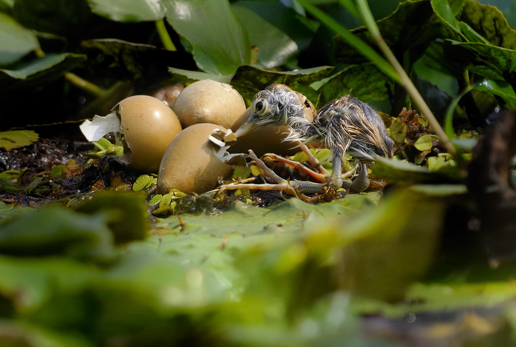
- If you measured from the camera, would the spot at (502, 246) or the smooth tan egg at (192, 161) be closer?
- Closer: the spot at (502, 246)
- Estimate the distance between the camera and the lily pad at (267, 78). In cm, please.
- Close to 27.5 cm.
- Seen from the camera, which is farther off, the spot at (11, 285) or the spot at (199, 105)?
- the spot at (199, 105)
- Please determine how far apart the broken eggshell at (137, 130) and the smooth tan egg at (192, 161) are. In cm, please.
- 3.5 cm or so.
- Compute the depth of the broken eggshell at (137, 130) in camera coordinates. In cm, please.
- Roughly 25.0 cm.
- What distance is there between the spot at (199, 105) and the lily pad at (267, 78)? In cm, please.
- Approximately 3.6 cm.
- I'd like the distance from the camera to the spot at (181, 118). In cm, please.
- About 26.8 cm from the camera.
